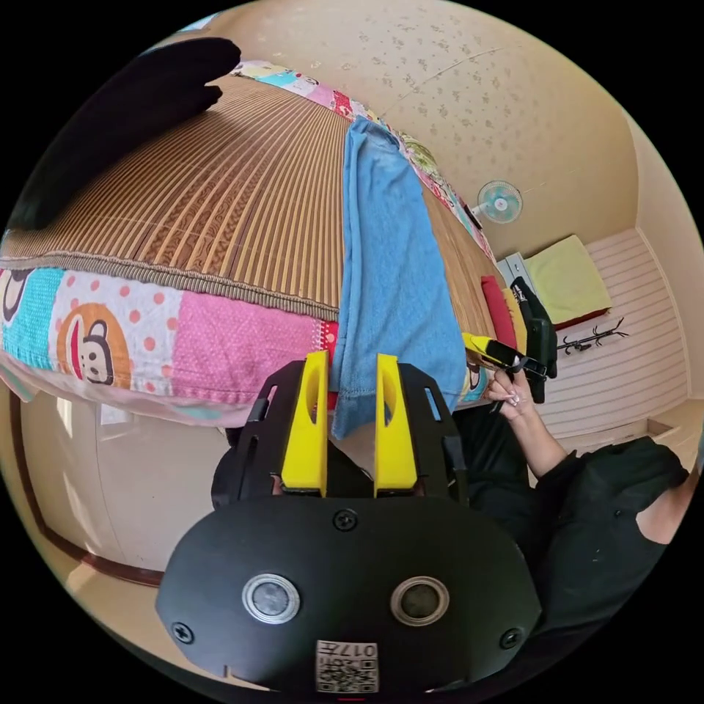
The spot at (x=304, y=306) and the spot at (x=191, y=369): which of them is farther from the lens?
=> The spot at (x=304, y=306).
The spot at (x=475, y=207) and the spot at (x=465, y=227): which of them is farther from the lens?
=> The spot at (x=475, y=207).
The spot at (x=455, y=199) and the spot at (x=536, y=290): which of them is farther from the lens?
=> The spot at (x=536, y=290).
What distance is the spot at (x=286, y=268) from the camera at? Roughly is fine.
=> ~181 millimetres.
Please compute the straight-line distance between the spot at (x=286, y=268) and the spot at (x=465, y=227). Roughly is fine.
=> ~1260 millimetres.
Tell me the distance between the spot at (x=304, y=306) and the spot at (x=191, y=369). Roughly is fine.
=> ~110 millimetres.
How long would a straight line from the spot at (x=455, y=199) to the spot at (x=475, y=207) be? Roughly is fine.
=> ~371 millimetres.
